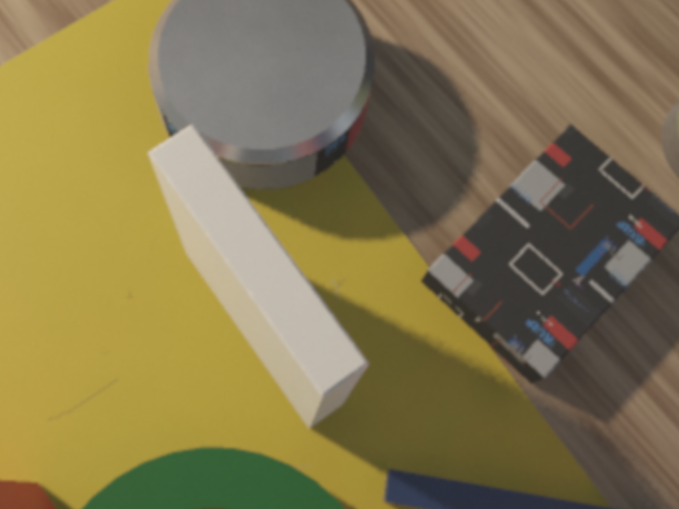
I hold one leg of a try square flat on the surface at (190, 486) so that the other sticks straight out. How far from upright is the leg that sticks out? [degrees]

0

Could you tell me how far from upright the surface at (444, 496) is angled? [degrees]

90

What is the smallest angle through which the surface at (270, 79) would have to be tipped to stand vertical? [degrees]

90

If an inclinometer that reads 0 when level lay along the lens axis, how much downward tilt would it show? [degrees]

74

